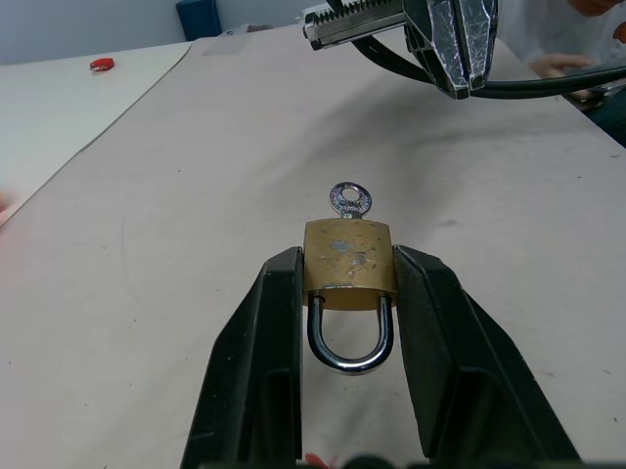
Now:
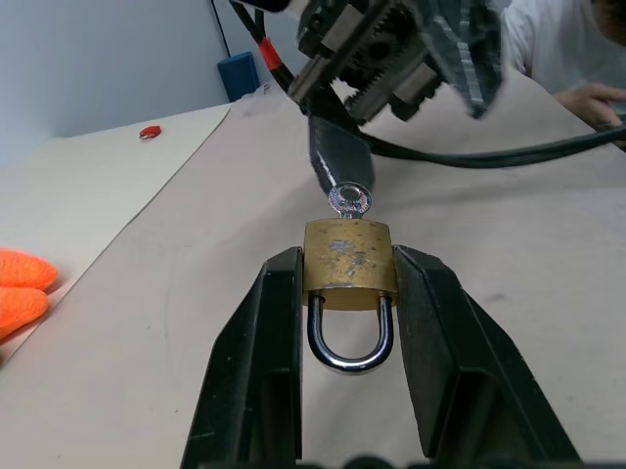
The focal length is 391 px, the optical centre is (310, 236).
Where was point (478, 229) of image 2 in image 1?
[440, 170]
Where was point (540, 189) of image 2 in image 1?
[499, 136]
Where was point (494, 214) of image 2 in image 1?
[456, 157]
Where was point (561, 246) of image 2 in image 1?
[515, 188]
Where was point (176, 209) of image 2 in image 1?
[133, 144]
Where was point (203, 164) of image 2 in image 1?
[162, 100]
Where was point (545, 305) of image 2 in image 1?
[497, 238]
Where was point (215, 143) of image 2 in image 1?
[175, 80]
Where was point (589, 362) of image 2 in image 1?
[532, 285]
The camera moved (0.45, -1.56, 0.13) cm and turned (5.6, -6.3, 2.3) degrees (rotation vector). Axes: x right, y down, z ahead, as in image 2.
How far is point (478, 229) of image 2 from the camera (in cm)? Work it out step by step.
Same point in image 1: (440, 170)
Lens distortion: small
Without the rotation = (440, 170) rotated by (-5.6, 6.3, -2.3) degrees = (486, 201)
Parallax in y = 201 - 229 = -28 px
Pixels from centre = 201 - 236 = -35 px
Depth = (focal length × move down - pixels from centre × move ahead) / parallax = (391 × (-1.56) - (-35) × 0.13) / (-28) = (-609.96 - (-4.55)) / (-28) = -605.41 / (-28) = 21.6 cm
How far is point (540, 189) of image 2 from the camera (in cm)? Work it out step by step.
Same point in image 1: (499, 136)
Lens distortion: small
Without the rotation = (499, 136) rotated by (-5.6, 6.3, -2.3) degrees = (547, 162)
Parallax in y = 162 - 189 = -27 px
Pixels from centre = 162 - 236 = -74 px
Depth = (focal length × move down - pixels from centre × move ahead) / parallax = (391 × (-1.56) - (-74) × 0.13) / (-27) = (-609.96 - (-9.62)) / (-27) = -600.34 / (-27) = 22.2 cm
